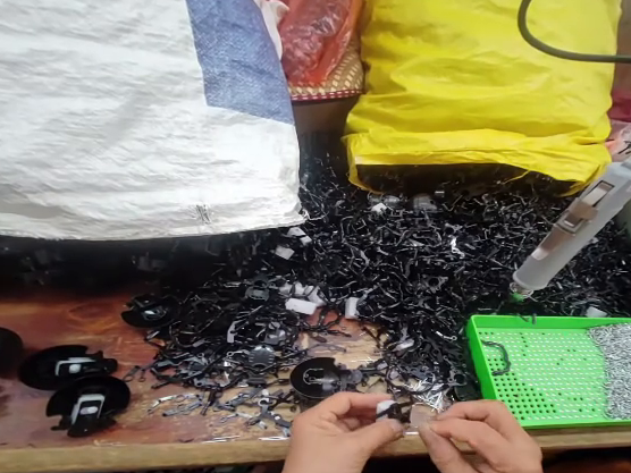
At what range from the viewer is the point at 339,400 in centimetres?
23.9

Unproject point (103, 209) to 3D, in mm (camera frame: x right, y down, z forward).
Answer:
(-163, -22, 341)

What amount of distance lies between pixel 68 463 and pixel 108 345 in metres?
0.13

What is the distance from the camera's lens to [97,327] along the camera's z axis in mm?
387

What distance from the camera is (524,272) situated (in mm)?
317

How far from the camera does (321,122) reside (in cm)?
63.2

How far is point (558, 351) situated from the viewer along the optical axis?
1.065ft

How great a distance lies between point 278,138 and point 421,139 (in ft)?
0.53

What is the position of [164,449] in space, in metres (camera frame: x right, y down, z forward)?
(-0.117, 0.219, 0.267)

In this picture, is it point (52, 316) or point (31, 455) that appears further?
point (52, 316)

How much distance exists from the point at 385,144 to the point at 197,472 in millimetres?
784

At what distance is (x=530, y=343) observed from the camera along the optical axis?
33.5cm

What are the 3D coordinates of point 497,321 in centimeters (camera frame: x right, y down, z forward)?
(19.1, 11.5, 33.6)

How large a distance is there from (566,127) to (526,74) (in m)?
0.10

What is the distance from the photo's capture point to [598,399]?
274mm

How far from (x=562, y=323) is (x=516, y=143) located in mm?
285

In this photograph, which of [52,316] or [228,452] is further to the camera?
[52,316]

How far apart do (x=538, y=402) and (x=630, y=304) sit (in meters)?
0.24

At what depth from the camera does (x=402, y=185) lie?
49.2 cm

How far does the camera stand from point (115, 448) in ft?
0.89
